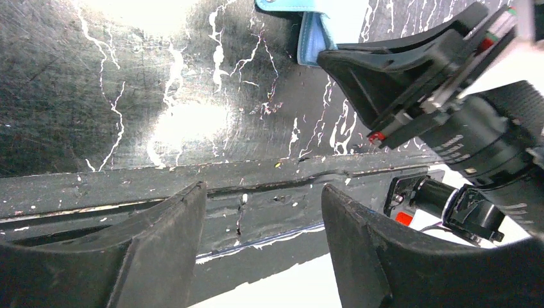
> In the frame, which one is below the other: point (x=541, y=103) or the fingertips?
the fingertips
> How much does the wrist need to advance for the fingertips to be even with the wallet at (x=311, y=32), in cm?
15.9
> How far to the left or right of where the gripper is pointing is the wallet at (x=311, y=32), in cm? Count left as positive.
-4.2
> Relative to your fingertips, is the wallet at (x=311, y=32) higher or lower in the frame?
higher
